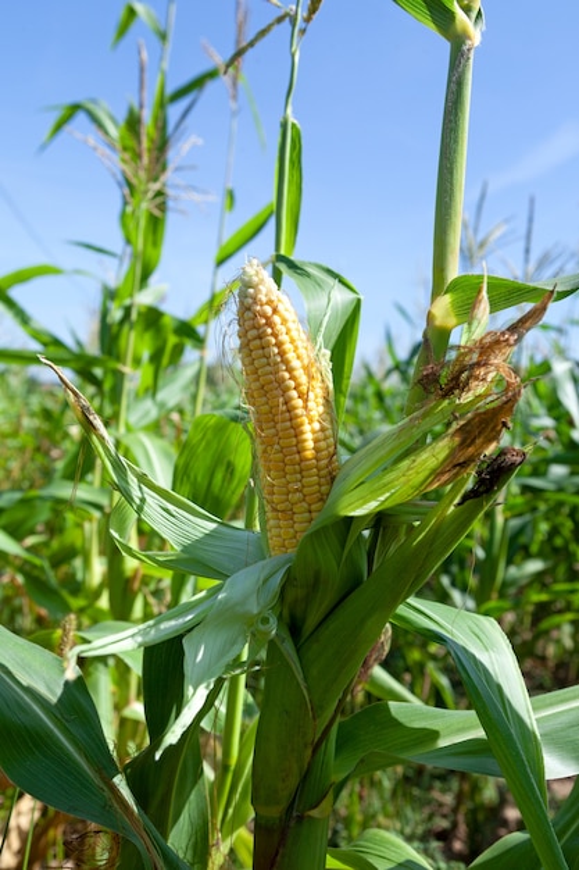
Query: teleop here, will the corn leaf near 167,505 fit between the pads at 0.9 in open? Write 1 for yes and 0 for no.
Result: 0
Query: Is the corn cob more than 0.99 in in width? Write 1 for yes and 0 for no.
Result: 1
